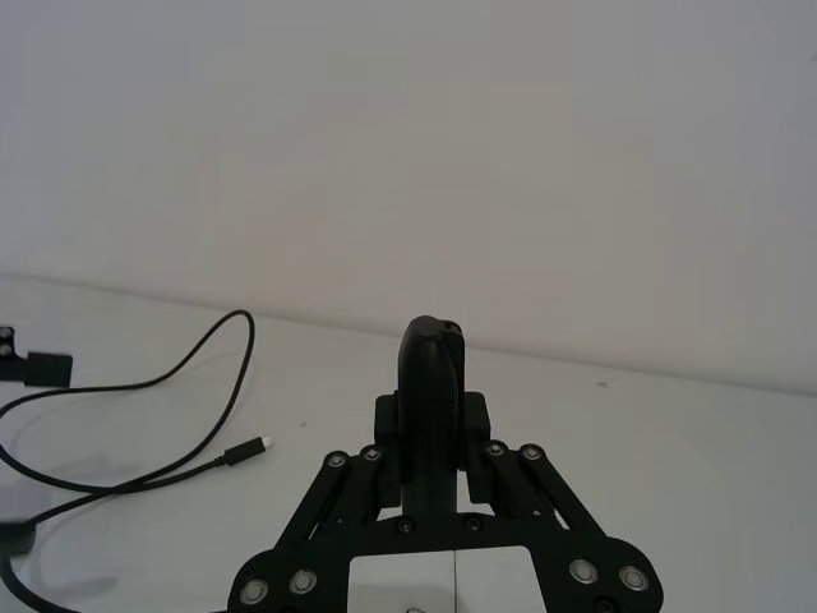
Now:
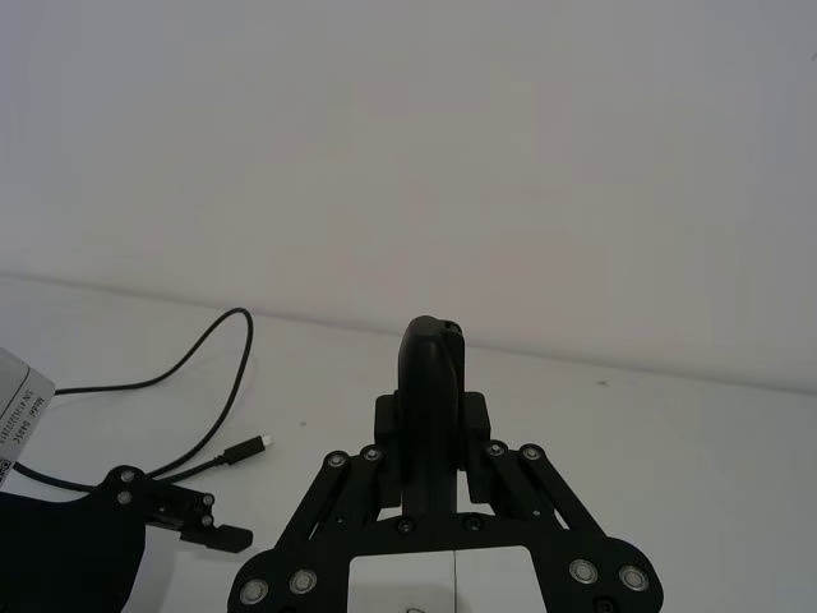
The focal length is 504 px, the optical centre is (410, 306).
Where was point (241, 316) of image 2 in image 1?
[243, 317]
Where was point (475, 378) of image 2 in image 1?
[475, 379]
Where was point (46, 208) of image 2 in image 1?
[48, 210]
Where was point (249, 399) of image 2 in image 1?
[249, 399]
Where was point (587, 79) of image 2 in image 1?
[587, 81]
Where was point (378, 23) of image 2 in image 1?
[379, 25]
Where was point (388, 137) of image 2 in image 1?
[389, 138]
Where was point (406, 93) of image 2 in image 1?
[407, 95]
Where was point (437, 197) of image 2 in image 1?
[437, 198]
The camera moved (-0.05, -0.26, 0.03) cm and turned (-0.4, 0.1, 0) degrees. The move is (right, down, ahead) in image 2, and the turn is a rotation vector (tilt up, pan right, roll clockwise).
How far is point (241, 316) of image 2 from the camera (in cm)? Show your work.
Same point in image 1: (243, 317)
Lens distortion: small
With the camera's turn undone = (243, 317) rotated by (0.4, -0.1, 0) degrees = (242, 313)
Parallax in y = 313 − 316 = -3 px, too small to triangulate
Depth by eye ≈ 61.5 cm
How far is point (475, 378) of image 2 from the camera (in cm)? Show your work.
Same point in image 1: (475, 379)
Lens distortion: small
With the camera's turn undone = (475, 379) rotated by (0.4, -0.1, 0) degrees = (474, 375)
Parallax in y = 375 − 378 = -3 px, too small to triangulate
Depth by eye ≈ 52.3 cm
